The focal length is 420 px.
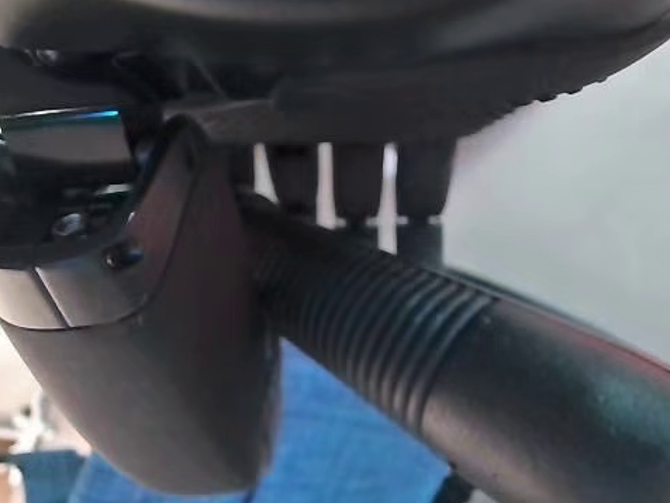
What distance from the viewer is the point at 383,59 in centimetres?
5.6

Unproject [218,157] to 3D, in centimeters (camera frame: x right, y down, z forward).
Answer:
(-1.9, -1.5, 7.0)

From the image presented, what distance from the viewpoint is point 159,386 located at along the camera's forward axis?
0.064m

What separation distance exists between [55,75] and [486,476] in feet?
0.280

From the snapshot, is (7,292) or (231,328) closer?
(7,292)

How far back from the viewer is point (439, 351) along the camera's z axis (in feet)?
0.236

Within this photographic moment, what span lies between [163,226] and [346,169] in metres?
0.057

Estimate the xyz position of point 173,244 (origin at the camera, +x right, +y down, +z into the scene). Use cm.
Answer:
(-2.3, -0.1, 6.0)

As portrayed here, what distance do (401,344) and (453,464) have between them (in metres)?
0.022

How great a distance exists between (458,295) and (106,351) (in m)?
0.058

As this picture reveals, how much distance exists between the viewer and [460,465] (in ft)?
0.231

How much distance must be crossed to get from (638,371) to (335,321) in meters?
0.048

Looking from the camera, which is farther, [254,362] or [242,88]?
[254,362]

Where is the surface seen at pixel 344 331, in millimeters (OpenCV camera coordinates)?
(2, 15, 79)

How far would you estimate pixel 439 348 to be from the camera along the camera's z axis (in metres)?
0.072

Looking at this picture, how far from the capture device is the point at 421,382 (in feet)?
0.235

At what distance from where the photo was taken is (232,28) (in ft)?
0.165

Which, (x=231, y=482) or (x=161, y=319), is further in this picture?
(x=231, y=482)

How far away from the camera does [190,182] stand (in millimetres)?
63

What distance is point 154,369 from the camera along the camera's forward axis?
62 millimetres
